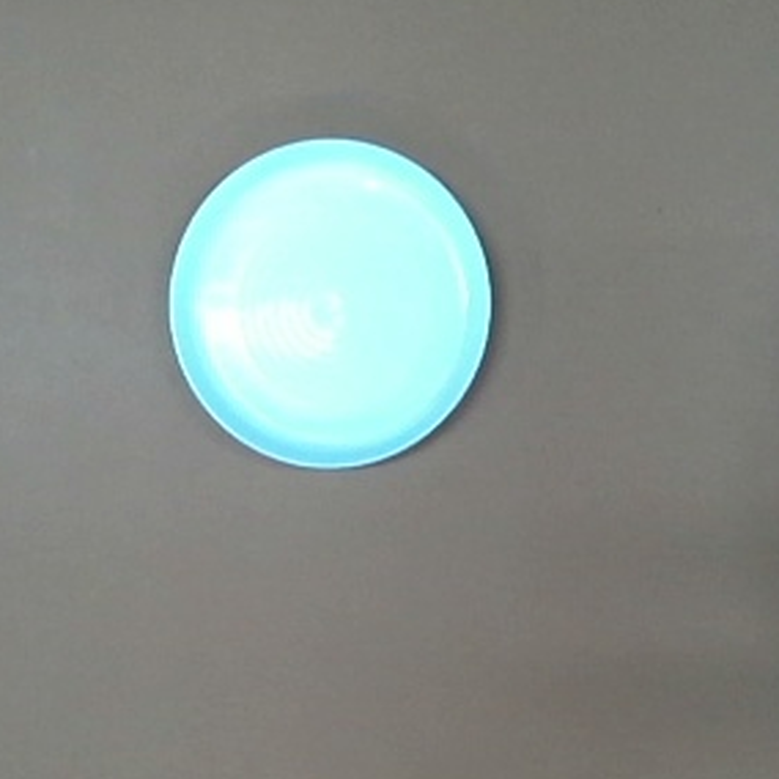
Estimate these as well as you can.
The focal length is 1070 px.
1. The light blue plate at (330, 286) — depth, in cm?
~61.9 centimetres
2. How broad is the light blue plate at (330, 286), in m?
~0.184 metres
